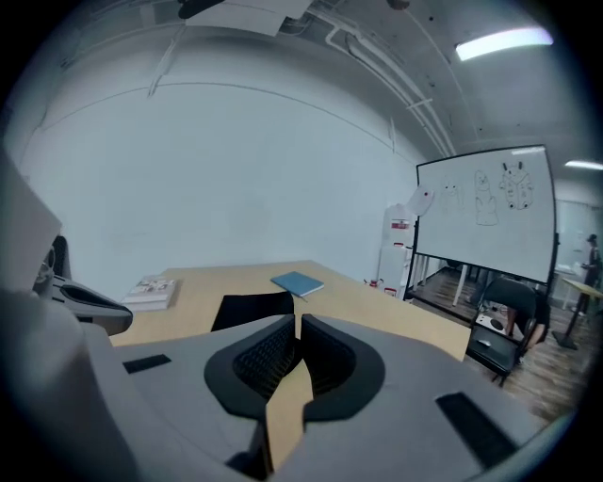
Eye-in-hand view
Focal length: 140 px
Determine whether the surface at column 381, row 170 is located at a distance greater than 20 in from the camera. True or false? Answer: True
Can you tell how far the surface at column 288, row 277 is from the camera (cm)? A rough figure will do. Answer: Somewhere near 67 cm.
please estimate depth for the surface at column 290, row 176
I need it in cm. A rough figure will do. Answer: The camera is 95 cm from the surface at column 290, row 176.
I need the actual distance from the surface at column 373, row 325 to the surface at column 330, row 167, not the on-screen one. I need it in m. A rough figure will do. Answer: Just about 1.14 m.
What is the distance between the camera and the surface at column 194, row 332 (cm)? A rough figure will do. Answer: It's about 27 cm away.
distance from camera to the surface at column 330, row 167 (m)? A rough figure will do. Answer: Roughly 1.08 m.
